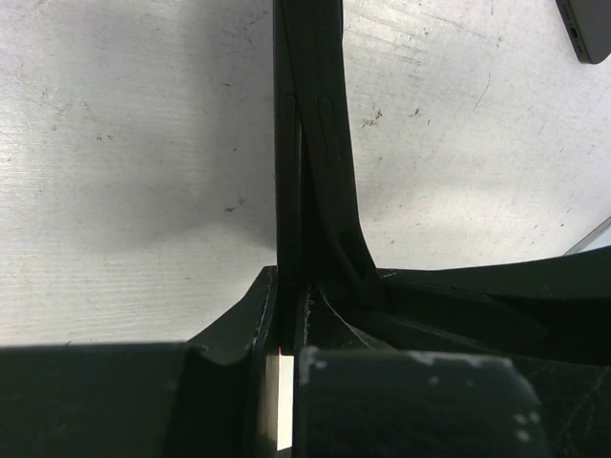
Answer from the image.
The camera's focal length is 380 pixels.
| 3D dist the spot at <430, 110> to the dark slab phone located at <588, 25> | 10.4 cm |
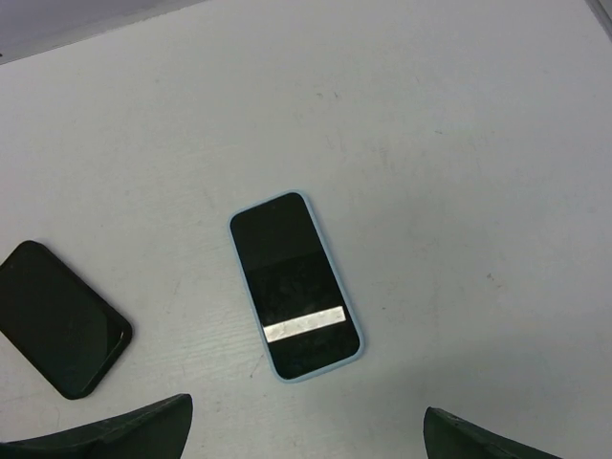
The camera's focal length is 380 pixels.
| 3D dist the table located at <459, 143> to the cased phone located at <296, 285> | 16.6 cm |
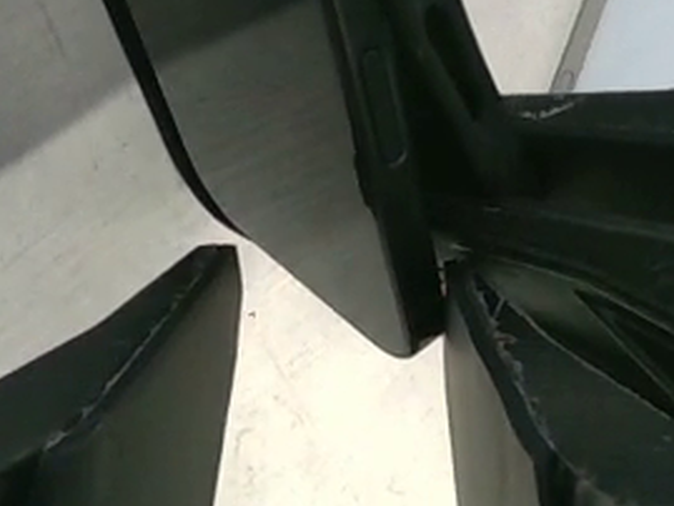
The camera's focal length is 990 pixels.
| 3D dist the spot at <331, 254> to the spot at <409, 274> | 1.8 cm |
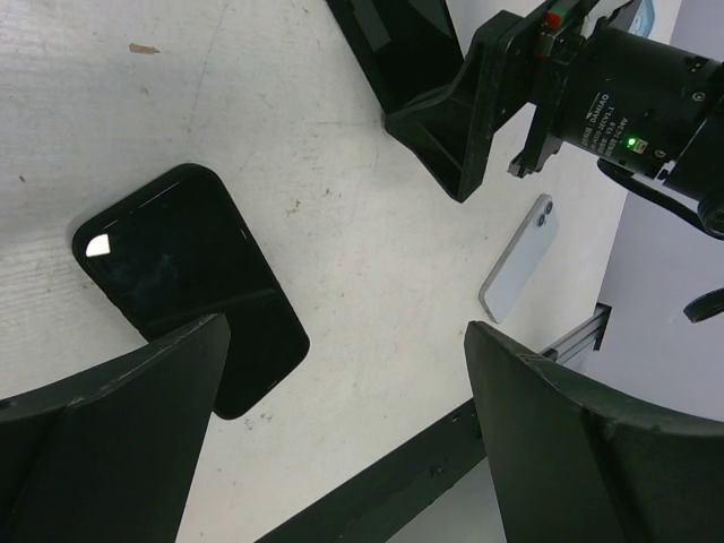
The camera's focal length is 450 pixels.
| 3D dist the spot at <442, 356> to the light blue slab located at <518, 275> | 13.5 cm |
